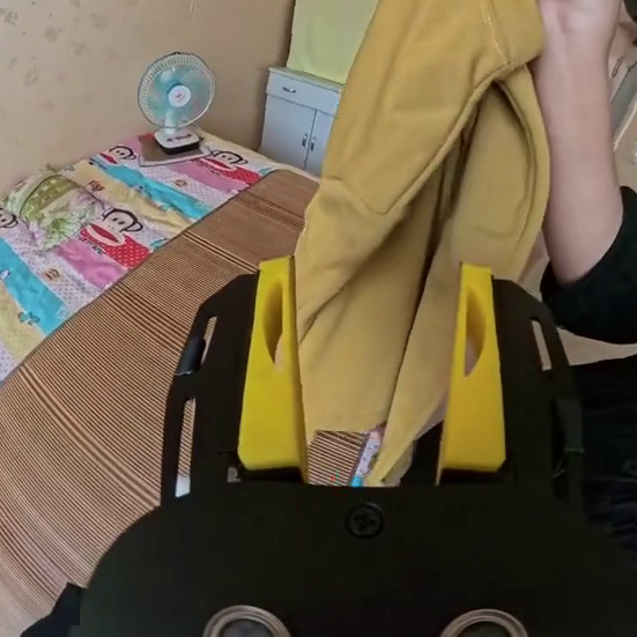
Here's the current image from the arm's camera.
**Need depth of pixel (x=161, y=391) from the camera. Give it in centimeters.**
66.8 cm.

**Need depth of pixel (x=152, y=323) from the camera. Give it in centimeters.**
76.8 cm.

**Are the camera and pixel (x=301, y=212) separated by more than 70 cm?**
Yes.

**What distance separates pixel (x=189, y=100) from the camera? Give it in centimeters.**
112.3 cm.

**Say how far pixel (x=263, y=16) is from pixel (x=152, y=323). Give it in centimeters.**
191.9 cm.

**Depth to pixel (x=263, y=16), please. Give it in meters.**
1.430 m.

